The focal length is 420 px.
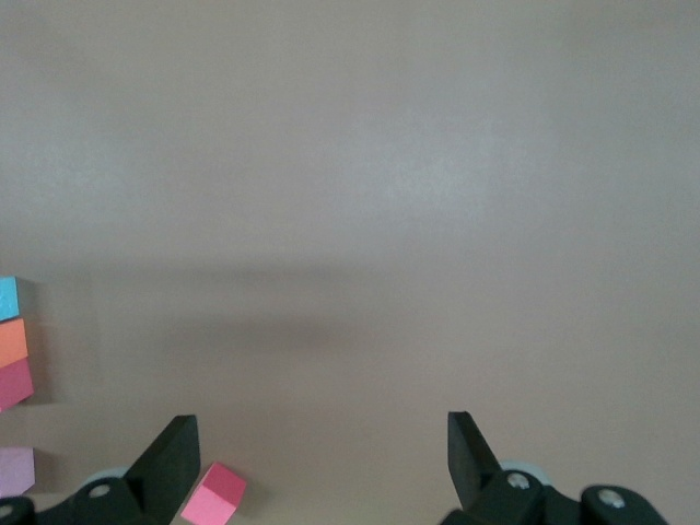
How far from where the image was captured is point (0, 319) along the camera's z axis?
1.982 feet

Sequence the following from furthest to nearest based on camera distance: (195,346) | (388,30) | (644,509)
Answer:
(195,346)
(388,30)
(644,509)

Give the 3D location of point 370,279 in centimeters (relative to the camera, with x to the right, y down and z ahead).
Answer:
(2.6, 2.2, 61.5)

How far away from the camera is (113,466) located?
0.659 metres

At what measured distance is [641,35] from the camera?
22.32 inches

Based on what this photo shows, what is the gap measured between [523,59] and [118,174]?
1.936 ft

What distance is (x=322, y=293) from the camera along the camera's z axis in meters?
0.619

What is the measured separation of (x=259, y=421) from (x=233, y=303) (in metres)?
0.187

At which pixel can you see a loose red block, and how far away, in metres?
[213,494], 0.598 metres

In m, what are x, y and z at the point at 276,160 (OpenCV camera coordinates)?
(-0.108, -0.147, 0.597)

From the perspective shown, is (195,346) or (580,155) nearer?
(580,155)

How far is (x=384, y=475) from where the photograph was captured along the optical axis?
65.2cm

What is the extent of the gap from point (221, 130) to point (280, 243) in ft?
0.585

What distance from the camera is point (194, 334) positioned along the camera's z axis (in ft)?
2.068

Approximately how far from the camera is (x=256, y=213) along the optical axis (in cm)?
60.7

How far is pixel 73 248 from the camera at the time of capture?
0.618 meters

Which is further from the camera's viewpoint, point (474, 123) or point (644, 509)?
point (474, 123)

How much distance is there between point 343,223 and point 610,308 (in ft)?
1.340
